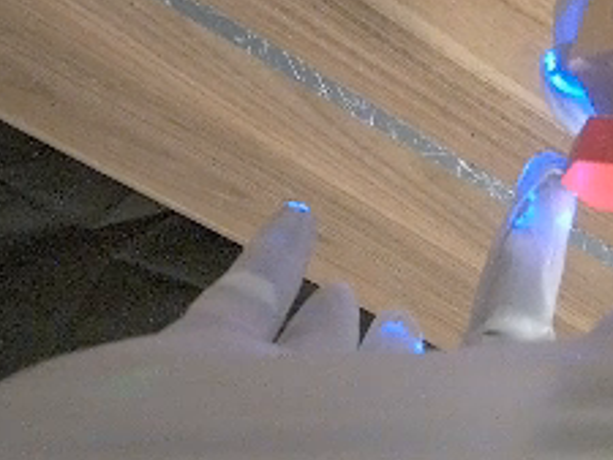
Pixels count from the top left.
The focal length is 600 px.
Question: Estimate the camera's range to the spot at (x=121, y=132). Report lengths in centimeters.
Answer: 54.9 cm from the camera.

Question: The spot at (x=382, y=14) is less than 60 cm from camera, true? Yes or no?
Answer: Yes.

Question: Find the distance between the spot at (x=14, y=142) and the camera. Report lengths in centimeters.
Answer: It's 61.6 cm away.

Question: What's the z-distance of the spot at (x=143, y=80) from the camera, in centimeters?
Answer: Depth: 47.9 cm.

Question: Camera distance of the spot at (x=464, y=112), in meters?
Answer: Close to 0.364 m.

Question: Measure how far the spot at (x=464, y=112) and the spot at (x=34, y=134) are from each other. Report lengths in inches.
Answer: Just about 16.3 in.

